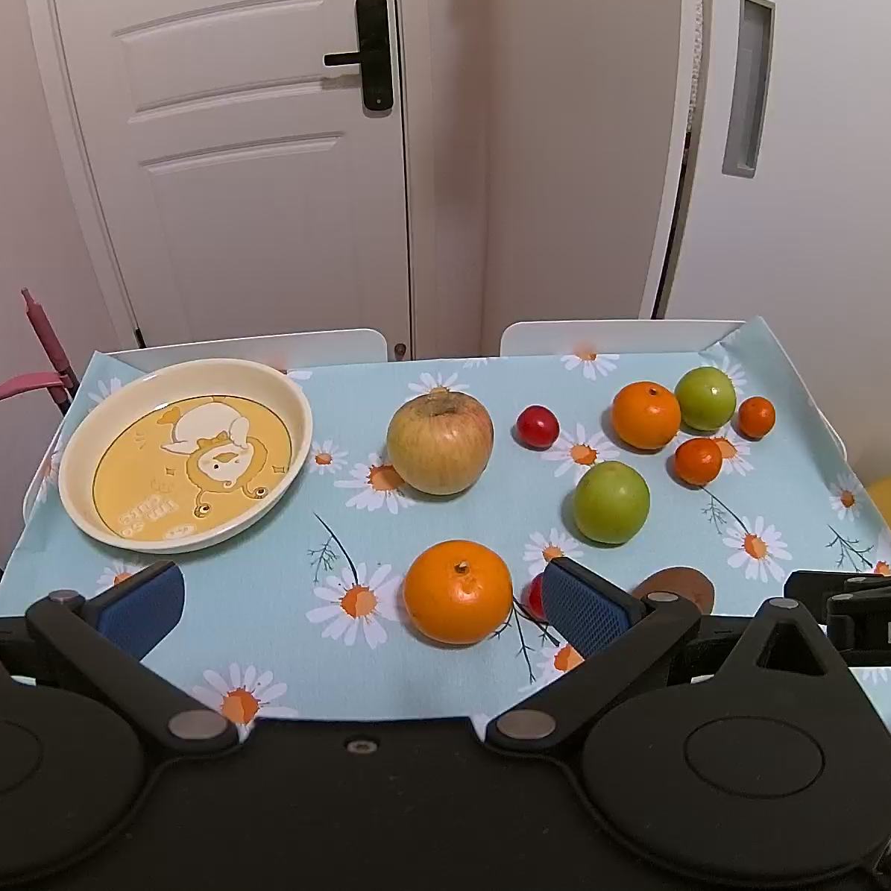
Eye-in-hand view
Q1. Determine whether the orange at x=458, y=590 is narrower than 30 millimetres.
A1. no

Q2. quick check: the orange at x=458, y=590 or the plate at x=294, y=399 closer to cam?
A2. orange

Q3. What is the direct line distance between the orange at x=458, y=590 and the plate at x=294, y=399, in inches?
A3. 8.4

